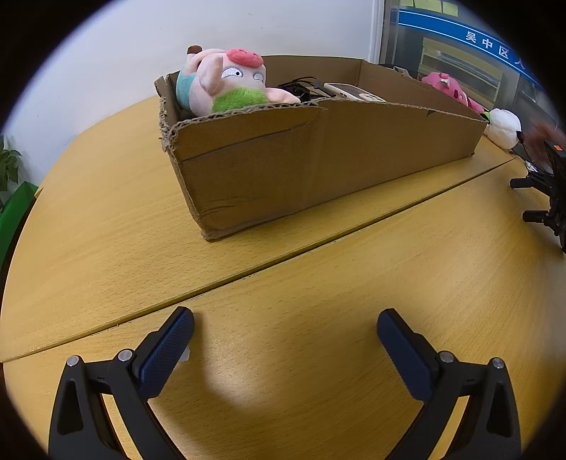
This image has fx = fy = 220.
Q1. What distance separates point (141,325) from the camera? I need it in cm. Leave out the unit.
A1. 10.8

Q2. How much farther from the camera is point (443,207) than point (214,374)? I need it in cm. Leave out the unit.
A2. 7.3

Q3. how far away is point (337,328) from the camera in this shot
I need it in cm. Leave out the unit.
A3. 11.1

Q4. Find the distance between point (253,418) and the camera. I need it in cm. Leave out the unit.
A4. 8.2

Q5. Next, the distance between point (443,207) and point (253,418). I need it in cm. Leave out the unit.
A5. 22.9

